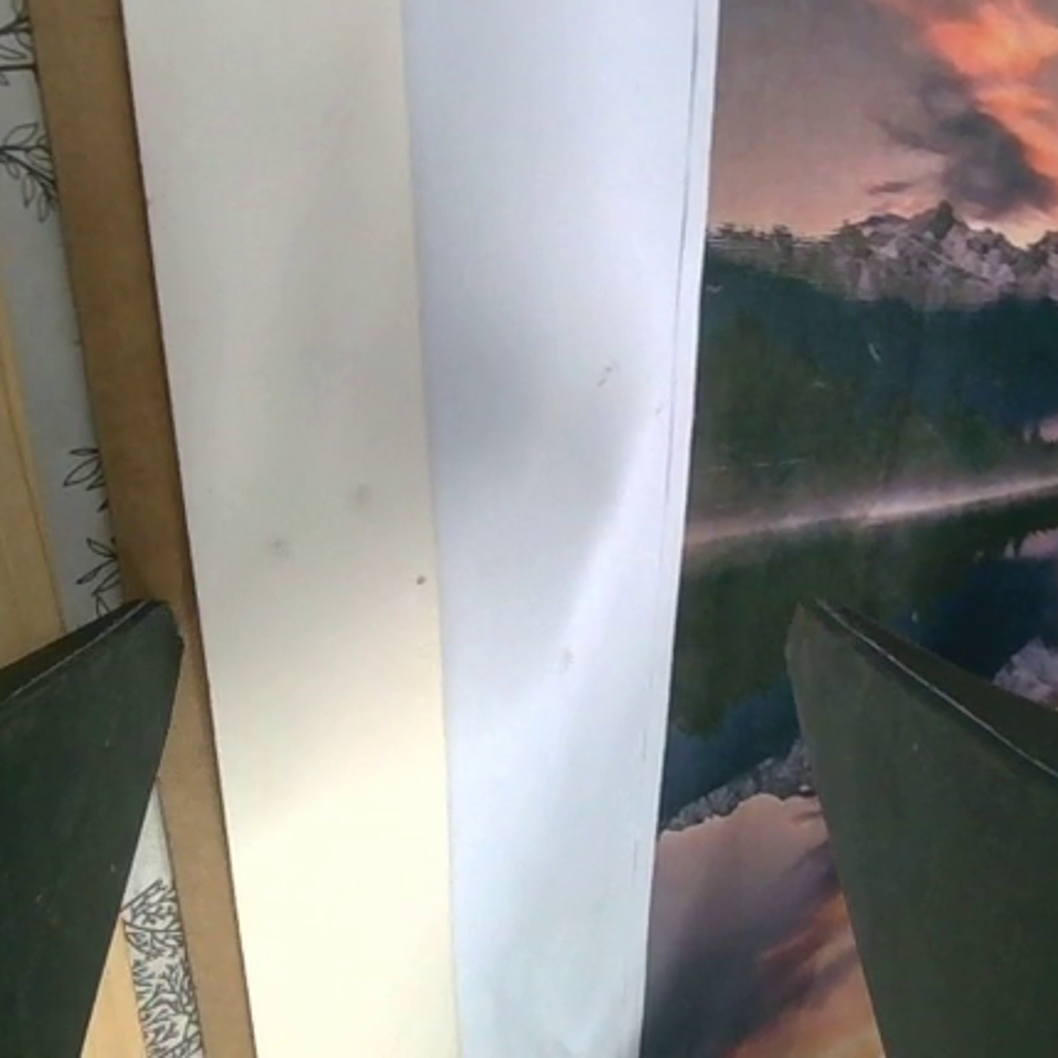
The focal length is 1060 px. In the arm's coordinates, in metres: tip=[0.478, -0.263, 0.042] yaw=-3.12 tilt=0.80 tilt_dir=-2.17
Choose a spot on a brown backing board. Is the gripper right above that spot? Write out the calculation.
Brown backing board: pixel (70, 122)
Spot straight below the gripper: (406, 560)
Error right in the picture ≈ -0.046 m
Error up in the picture ≈ 0.066 m
Picture right, in the arm's axes = (cos(yaw), sin(yaw)) = (cos(-3.12), sin(-3.12)) = (-1.000, -0.022)
Picture up, in the arm's axes = (-sin(yaw), cos(yaw)) = (0.022, -1.000)
Move = error right × picture right + error up × picture up = -0.046 × (-1.000, -0.022) + 0.066 × (0.022, -1.000) = (0.047, -0.065) m
Goal = tip + move = (0.478, -0.263) + (0.047, -0.065) = (0.525, -0.328) m
Distance to move = √(0.047² + (-0.065)²) = 0.080 m
Lined up (within 0.02 m)? 0.080 ≥ 0.02, so no
